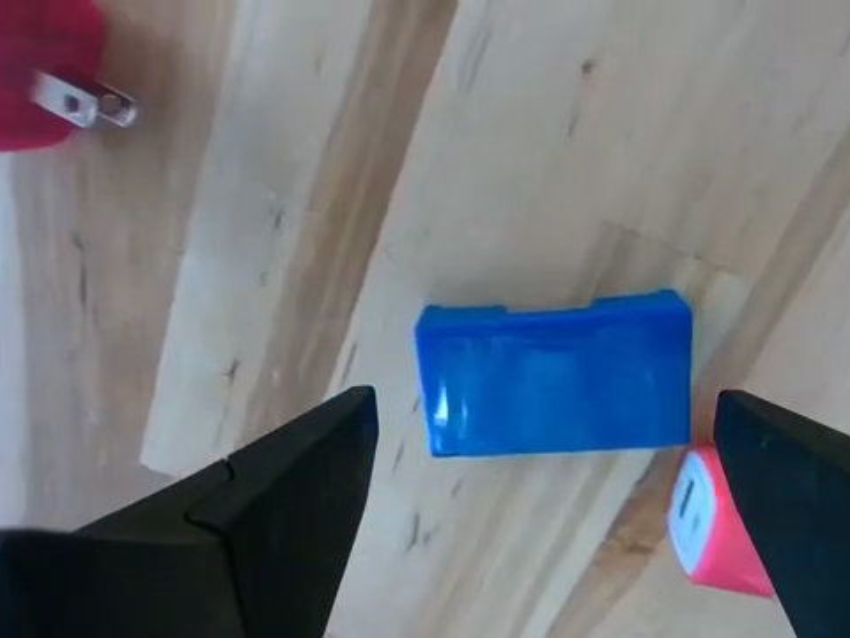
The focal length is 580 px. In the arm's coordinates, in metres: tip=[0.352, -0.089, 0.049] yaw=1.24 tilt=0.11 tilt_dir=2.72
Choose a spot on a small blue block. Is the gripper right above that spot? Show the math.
Small blue block: at (562, 380)
Spot straight below the gripper: (536, 385)
Gap right in the picture ≈ 0.005 m
Gap up in the picture ≈ 0.002 m
Picture right, in the arm's axes = (cos(yaw), sin(yaw)) = (cos(1.24), sin(1.24)) = (0.325, 0.946)
Picture up, in the arm's axes = (-sin(yaw), cos(yaw)) = (-0.946, 0.325)
Move = gap right * picture right + gap up * picture up = 0.005 * (0.325, 0.946) + 0.002 * (-0.946, 0.325) = (0.000, 0.005) m
Goal = tip + move = (0.352, -0.089) + (0.000, 0.005) = (0.352, -0.084) m
Length of the move = sqrt(0.000^2 + 0.005^2) = 0.005 m
Lined up (within 0.02 m)? 0.005 < 0.02, so yes
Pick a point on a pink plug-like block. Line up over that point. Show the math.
Pink plug-like block: at (719, 557)
Spot straight below the gripper: (536, 385)
Gap right in the picture ≈ 0.042 m
Gap up in the picture ≈ -0.039 m
Picture right, in the arm's axes = (cos(yaw), sin(yaw)) = (cos(1.24), sin(1.24)) = (0.325, 0.946)
Picture up, in the arm's axes = (-sin(yaw), cos(yaw)) = (-0.946, 0.325)
Move = gap right * picture right + gap up * picture up = 0.042 * (0.325, 0.946) + (-0.039) * (-0.946, 0.325) = (0.051, 0.027) m
Goal = tip + move = (0.352, -0.089) + (0.051, 0.027) = (0.403, -0.062) m
Length of the move = sqrt(0.051^2 + 0.027^2) = 0.058 m
Lined up to begin with (within 0.02 m)? 0.058 >= 0.02, so no
